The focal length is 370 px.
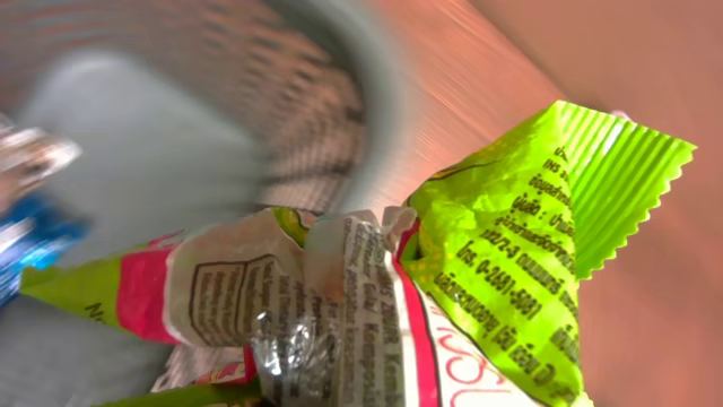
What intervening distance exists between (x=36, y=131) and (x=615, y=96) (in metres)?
0.779

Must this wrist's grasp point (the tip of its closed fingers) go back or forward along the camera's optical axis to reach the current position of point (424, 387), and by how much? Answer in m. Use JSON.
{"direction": "back", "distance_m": 0.036}

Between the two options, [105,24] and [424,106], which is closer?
[105,24]

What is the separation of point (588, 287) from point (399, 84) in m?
0.470

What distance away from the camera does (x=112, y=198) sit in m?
0.373

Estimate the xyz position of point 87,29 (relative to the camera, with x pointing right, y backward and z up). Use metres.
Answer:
(-0.285, -0.376, 0.181)

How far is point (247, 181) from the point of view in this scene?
0.434 metres

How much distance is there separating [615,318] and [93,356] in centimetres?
77.3

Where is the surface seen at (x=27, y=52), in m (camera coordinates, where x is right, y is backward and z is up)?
(-0.309, -0.336, 0.141)

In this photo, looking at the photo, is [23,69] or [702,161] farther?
[702,161]

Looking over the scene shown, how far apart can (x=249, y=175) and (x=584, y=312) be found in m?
0.588

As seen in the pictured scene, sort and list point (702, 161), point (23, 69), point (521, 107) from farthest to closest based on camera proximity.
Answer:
point (702, 161) > point (521, 107) > point (23, 69)

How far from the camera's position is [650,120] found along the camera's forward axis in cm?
60.9

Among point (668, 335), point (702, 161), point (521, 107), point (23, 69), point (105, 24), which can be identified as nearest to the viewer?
point (23, 69)

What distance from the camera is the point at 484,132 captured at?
56.0cm

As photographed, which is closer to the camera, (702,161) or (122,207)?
(122,207)

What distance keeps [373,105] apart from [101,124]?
0.313 metres

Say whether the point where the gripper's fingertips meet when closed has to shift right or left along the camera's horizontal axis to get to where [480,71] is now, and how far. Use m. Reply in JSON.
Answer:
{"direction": "right", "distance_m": 0.183}

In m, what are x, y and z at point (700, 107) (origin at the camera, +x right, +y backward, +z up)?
(0.510, -0.547, 0.146)

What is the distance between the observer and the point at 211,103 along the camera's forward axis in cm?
42.7

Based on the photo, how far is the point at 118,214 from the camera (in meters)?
0.374

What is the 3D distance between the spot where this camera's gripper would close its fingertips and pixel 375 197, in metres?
0.402

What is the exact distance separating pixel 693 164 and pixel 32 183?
3.136ft

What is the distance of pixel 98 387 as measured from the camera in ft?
1.171

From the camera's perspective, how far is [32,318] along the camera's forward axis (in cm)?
34.4

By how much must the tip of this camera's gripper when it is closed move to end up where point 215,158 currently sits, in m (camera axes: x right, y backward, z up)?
(-0.163, -0.313, 0.085)

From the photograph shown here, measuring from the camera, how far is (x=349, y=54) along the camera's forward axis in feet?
1.604
